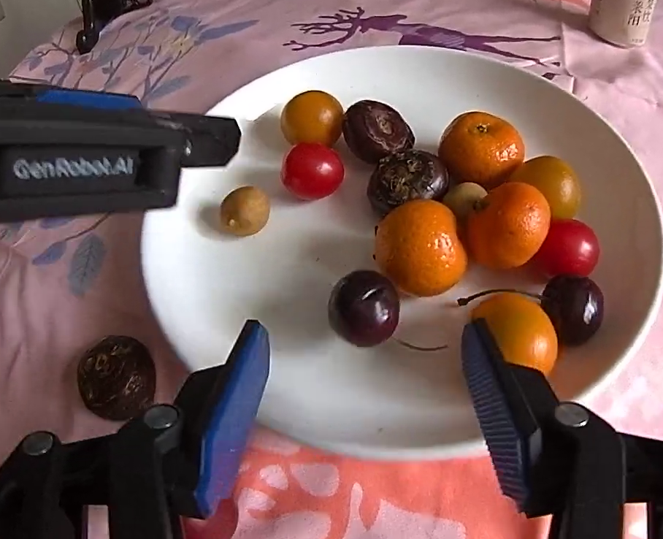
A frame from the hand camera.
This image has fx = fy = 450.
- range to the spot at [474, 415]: 5.9 inches
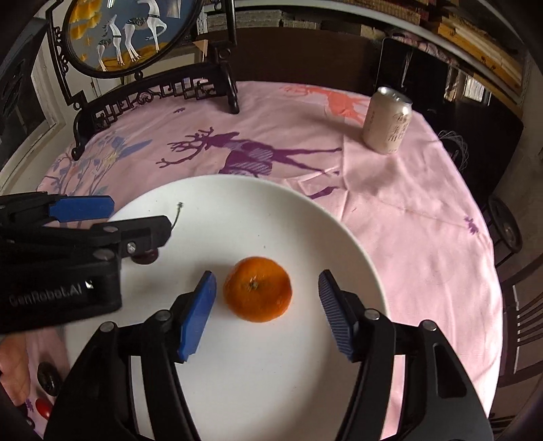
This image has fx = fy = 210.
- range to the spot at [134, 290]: 5.8 inches
